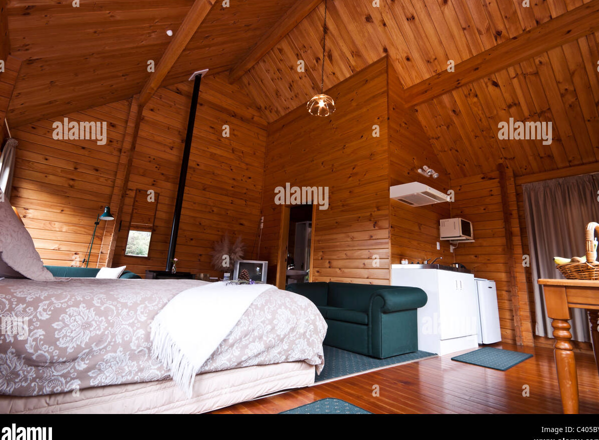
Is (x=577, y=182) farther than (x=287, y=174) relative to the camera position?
No

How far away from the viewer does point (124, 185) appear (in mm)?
4940

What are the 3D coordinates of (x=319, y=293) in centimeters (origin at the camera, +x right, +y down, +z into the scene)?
(26, 97, 401)

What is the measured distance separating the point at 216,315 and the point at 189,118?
4765 millimetres

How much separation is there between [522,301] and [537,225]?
112 cm

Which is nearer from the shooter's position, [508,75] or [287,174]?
[508,75]

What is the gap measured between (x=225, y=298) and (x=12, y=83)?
2966mm

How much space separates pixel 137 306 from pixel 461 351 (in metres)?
3.51

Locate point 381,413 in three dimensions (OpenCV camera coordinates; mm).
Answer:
(441, 1045, 1646)

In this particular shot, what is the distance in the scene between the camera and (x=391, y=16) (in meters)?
4.12

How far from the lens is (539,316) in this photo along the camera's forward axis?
420 centimetres

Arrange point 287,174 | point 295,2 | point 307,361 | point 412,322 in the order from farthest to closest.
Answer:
point 287,174 → point 295,2 → point 412,322 → point 307,361

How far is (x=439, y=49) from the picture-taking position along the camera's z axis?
13.5ft

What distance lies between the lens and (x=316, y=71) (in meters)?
5.33

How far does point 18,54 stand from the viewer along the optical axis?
2771 mm

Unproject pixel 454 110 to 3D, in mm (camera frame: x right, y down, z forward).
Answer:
(2316, -1639, 4554)

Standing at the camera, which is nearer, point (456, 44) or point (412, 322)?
point (412, 322)

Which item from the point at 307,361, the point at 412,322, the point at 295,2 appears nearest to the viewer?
the point at 307,361

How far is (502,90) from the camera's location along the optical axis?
4.05m

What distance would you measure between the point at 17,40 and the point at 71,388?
300 centimetres

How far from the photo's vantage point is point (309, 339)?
2.02 metres

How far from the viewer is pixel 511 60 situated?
365 cm

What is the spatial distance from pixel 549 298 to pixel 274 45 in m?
5.51
